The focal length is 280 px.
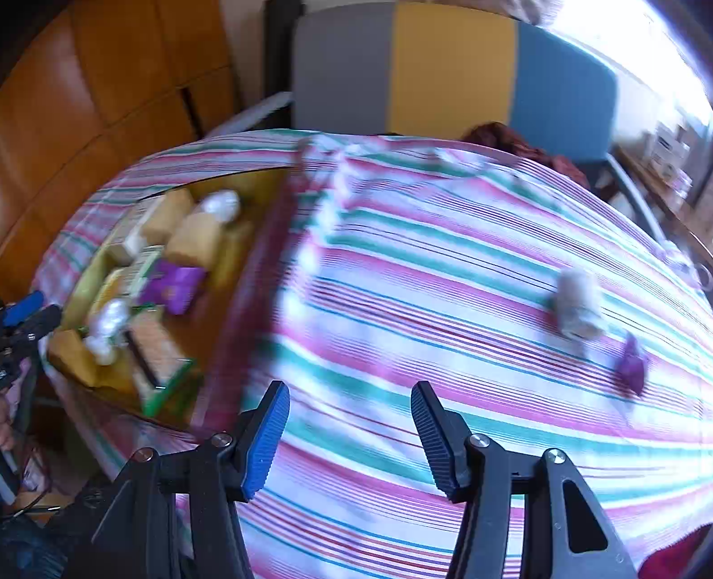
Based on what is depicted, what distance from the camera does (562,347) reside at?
0.202 m

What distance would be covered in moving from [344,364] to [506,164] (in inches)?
15.35

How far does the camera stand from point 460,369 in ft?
0.645

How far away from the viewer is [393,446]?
163 mm

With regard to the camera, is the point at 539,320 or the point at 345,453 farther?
the point at 539,320

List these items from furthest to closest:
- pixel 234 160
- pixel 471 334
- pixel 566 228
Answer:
1. pixel 234 160
2. pixel 566 228
3. pixel 471 334

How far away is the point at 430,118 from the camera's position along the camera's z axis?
734 millimetres

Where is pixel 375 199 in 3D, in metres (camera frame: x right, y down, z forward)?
(0.023, -0.108, 0.318)

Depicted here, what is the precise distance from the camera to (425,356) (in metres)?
0.204

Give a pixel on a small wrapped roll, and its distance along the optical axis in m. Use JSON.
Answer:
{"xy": [575, 303], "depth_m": 0.194}

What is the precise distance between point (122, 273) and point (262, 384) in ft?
0.838

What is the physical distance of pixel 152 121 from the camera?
28.54 inches

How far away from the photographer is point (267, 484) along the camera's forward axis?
0.144 m

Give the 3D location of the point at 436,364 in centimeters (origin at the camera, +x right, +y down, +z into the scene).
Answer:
(6.2, 5.6, 19.9)

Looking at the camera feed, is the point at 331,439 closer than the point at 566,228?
Yes

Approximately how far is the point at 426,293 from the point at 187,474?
0.220m

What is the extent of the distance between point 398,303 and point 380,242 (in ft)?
0.242

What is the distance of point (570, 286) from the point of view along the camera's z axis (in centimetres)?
20.5
